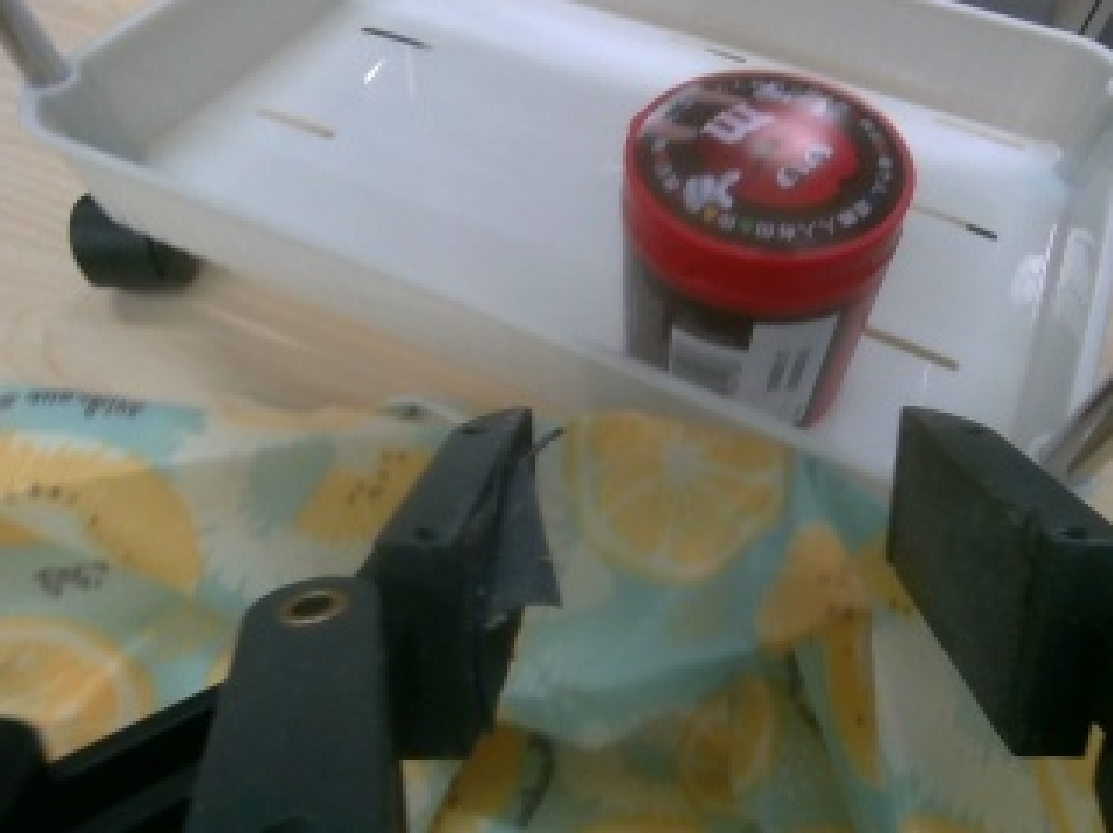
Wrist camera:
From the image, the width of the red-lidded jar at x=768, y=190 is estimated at 60 millimeters.
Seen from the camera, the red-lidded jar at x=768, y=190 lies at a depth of 161 millimeters.
